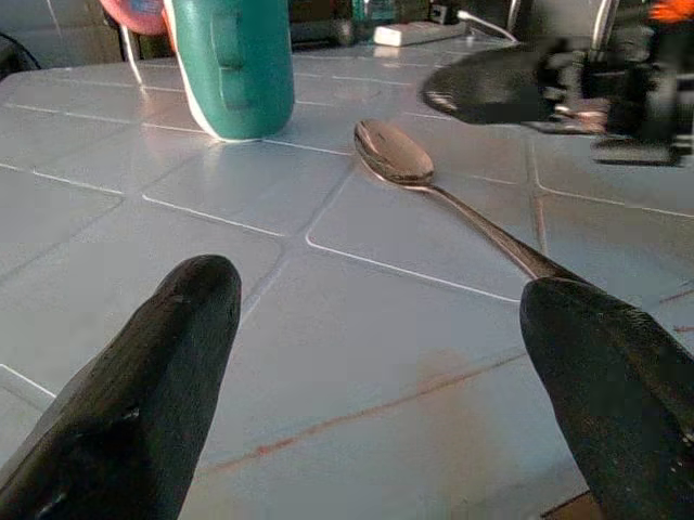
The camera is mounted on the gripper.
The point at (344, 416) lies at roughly 12.0cm from the camera.
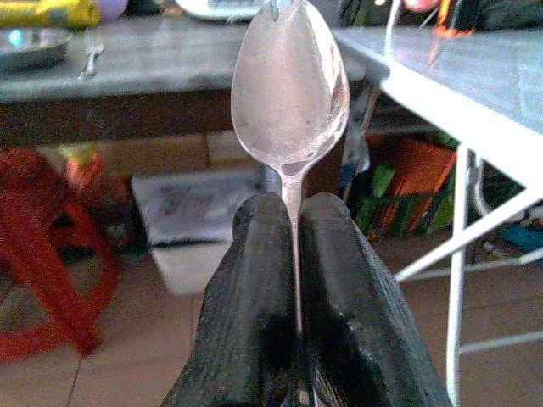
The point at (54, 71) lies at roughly 45.5cm from the camera.
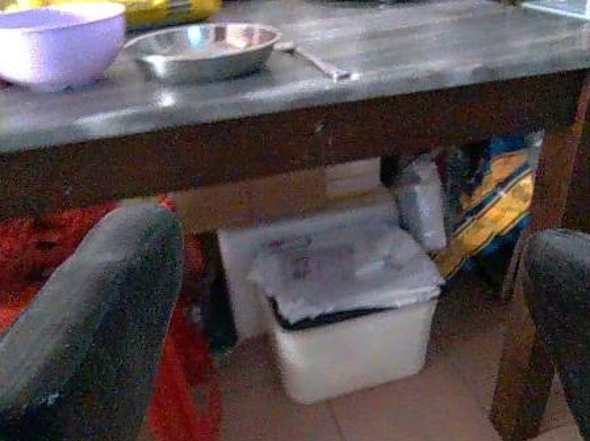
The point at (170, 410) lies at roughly 75.6cm from the camera.
